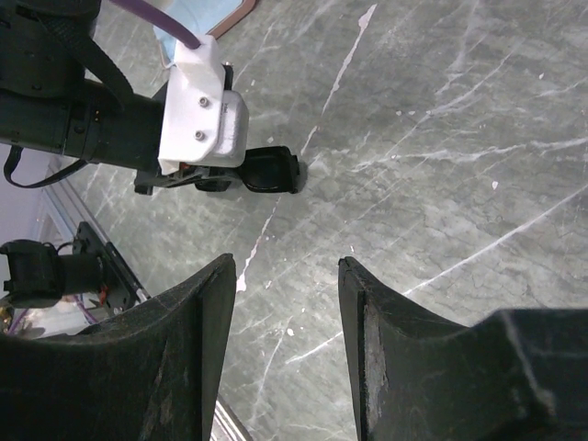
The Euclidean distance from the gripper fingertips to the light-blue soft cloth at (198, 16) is 42 cm.
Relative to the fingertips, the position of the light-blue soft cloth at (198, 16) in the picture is higher.
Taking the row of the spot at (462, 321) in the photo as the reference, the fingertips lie above it.
